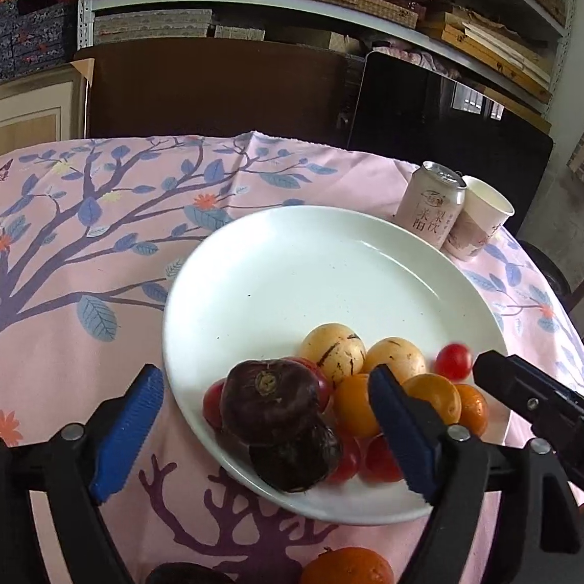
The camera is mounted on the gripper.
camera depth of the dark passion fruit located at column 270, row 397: 11.7 cm
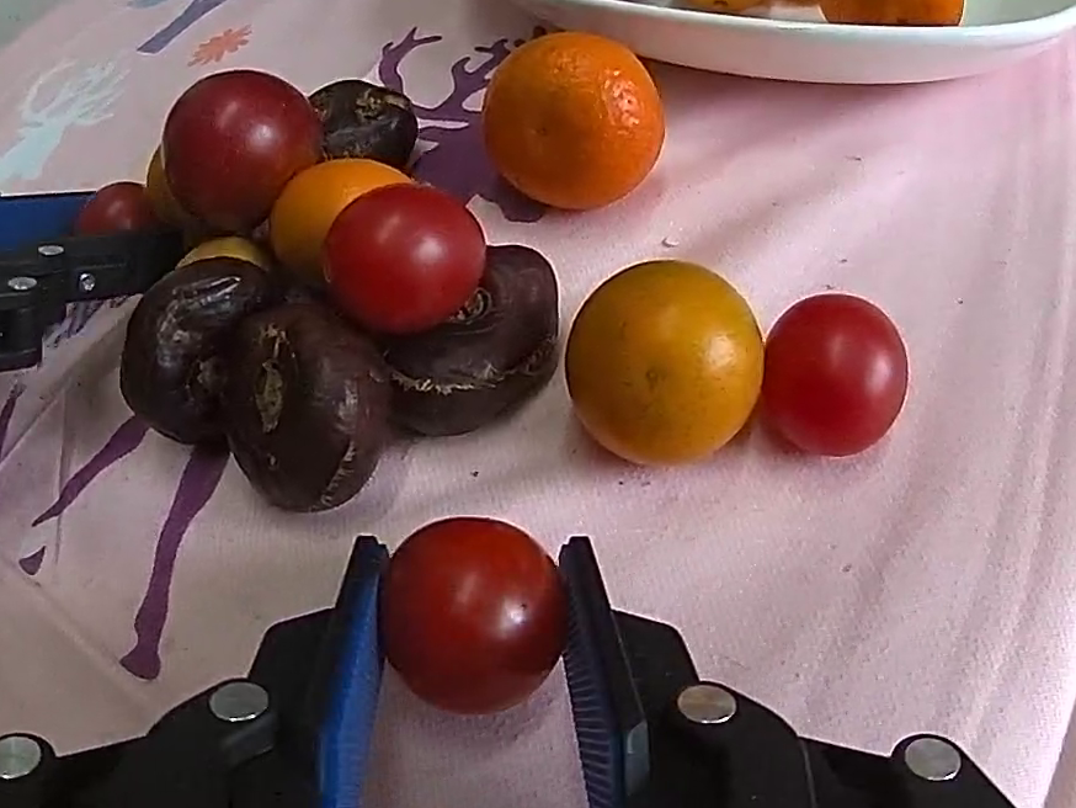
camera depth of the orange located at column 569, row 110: 16.6 cm
